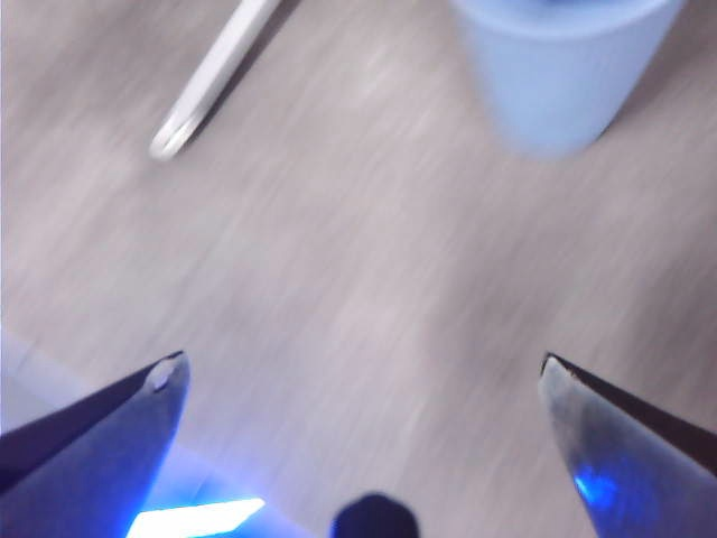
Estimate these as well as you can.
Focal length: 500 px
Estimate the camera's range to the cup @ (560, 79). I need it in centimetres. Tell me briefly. Maybe 16.3 centimetres.
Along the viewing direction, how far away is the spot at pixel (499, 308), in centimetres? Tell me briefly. About 23.3 centimetres from the camera.
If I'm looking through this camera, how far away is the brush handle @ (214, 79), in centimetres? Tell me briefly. The depth is 30.4 centimetres.
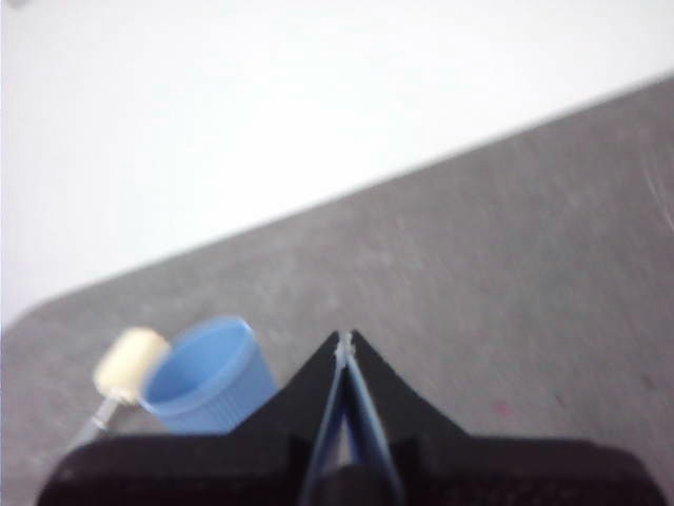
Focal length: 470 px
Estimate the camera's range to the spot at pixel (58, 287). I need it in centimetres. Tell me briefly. Maybe 97.2 centimetres.
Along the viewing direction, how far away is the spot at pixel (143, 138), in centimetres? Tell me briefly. About 80.1 centimetres from the camera.
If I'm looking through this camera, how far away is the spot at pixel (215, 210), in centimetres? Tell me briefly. The depth is 85.6 centimetres.
